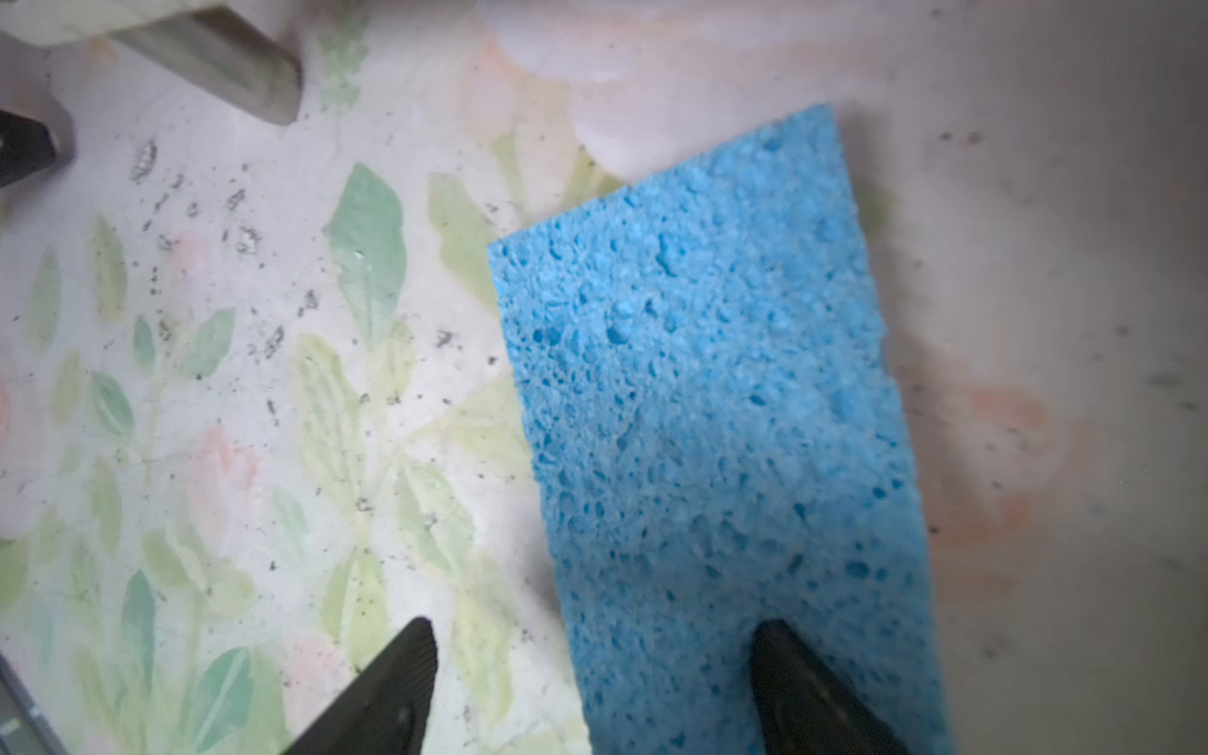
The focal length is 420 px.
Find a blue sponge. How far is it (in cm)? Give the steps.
Location: (694, 328)
Opposite edges: (542, 499), (905, 425)
Size in pixels = sqrt((905 - 542)^2 + (499 - 425)^2) = 370 px
Real size: about 7.5 cm
Distance from the camera = focal length * real size / size in pixels = 420 * 7.5 / 370 = 8.5 cm
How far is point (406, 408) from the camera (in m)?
0.130
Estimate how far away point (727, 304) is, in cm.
8.7
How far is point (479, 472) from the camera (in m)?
0.122
